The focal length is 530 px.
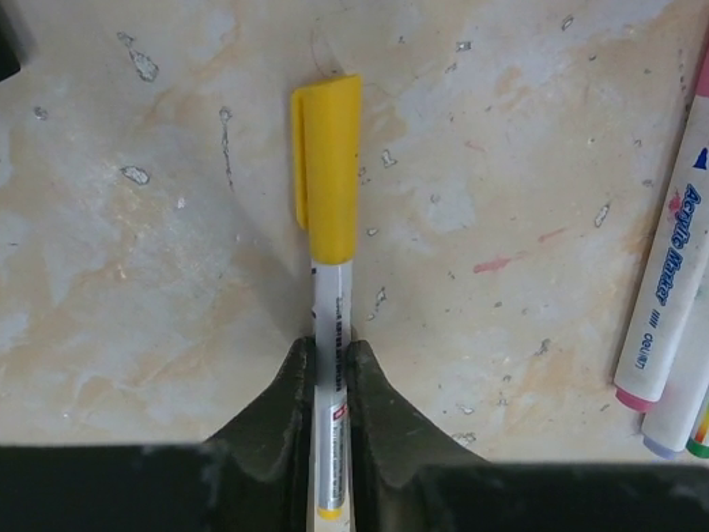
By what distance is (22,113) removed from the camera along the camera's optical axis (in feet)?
0.37

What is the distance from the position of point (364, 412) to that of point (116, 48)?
0.09 meters

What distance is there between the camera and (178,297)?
5.43 inches

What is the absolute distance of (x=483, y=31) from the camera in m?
0.12

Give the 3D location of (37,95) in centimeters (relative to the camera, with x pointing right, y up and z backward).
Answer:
(-6.7, 3.6, -11.0)

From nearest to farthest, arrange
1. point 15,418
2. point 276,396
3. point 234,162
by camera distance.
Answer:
1. point 276,396
2. point 234,162
3. point 15,418

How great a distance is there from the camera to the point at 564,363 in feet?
0.54

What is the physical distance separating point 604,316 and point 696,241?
0.106 ft

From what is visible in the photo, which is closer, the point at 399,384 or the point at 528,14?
the point at 528,14

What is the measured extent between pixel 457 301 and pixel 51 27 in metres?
0.12

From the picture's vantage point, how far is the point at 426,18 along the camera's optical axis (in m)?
0.11

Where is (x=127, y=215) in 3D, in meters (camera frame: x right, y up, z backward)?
(-0.055, 0.012, -0.125)

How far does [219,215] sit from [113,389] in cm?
6.5

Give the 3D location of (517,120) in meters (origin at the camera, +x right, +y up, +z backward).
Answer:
(0.037, 0.033, -0.125)

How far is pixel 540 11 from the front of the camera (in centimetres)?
11.4

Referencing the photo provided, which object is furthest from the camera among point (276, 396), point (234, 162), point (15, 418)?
point (15, 418)

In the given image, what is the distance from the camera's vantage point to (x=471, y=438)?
6.95 inches

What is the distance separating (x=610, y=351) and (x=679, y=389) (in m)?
0.02

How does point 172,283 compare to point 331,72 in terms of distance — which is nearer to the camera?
point 331,72

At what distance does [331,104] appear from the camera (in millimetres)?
109

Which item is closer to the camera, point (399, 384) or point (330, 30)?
point (330, 30)

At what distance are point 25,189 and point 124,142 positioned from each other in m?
0.03

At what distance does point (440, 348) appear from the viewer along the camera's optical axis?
15.6cm
